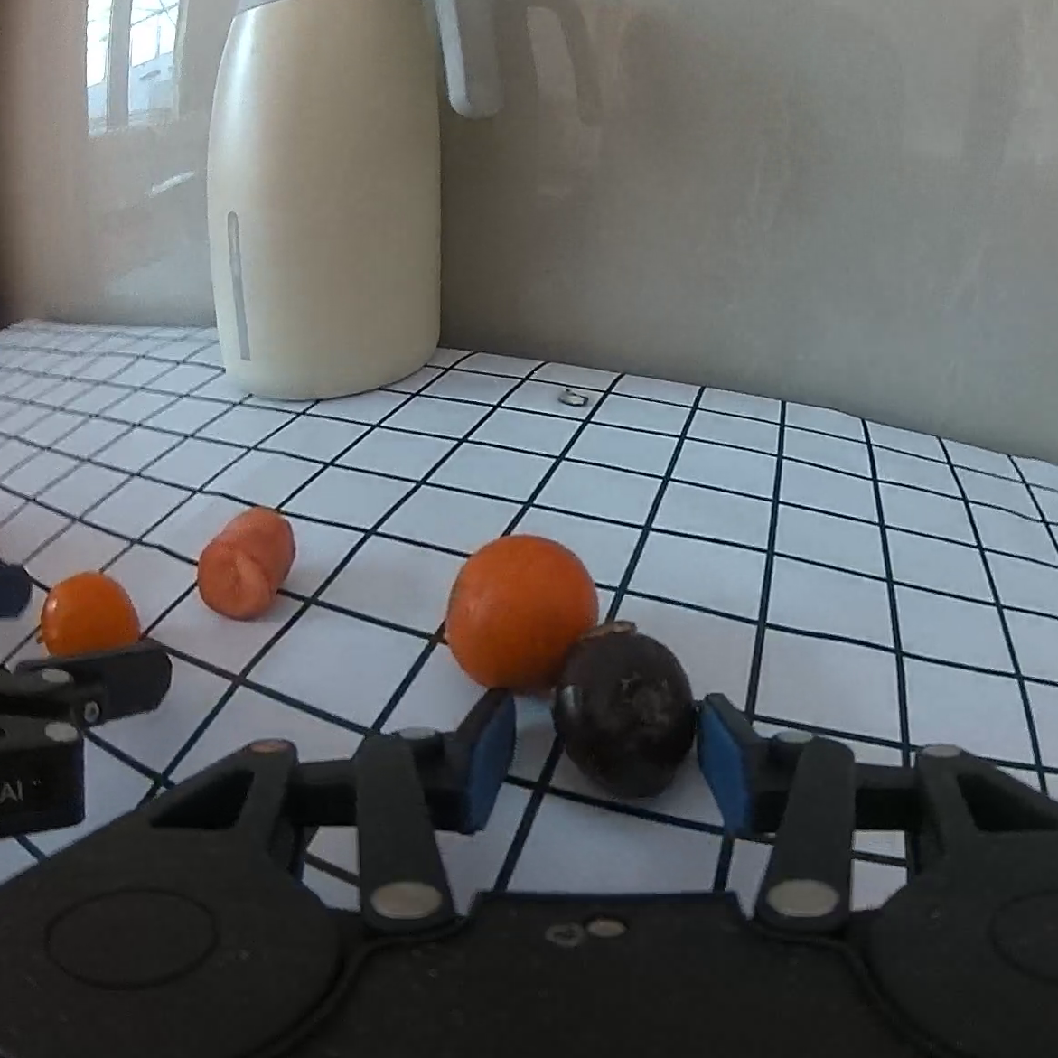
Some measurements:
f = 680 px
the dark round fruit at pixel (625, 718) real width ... 0.032 meters
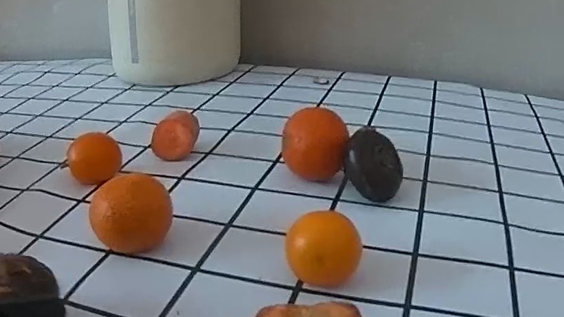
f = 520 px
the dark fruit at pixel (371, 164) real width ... 0.038 meters
